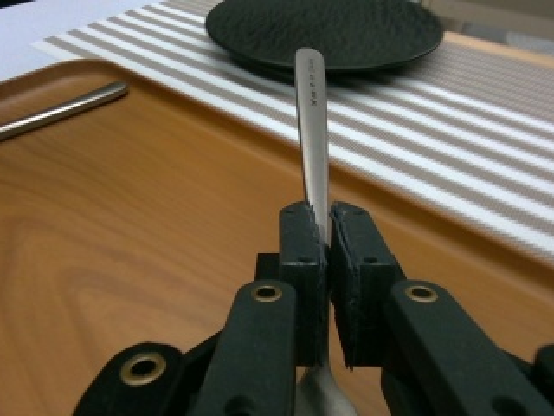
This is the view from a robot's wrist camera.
Say the depth of pixel <428, 193>. Say it as you would aloud.
Answer: twenty centimetres
closer to camera: pixel <213, 141> or pixel <402, 222>?
Answer: pixel <402, 222>
Please compute the straight-line distance between pixel <343, 195> and pixel <208, 276>. Say it as you would aloud.
Answer: eight centimetres
Going by depth from the camera, is pixel <208, 276> the nearer one relative to pixel <199, 44>? Return a boolean.
Answer: true
Of pixel <302, 115> and pixel <343, 195>, which lies nearer to the camera?
Answer: pixel <302, 115>
How far from pixel <199, 44> is pixel <213, 141>? Say it as you would aloud.
Answer: sixteen centimetres
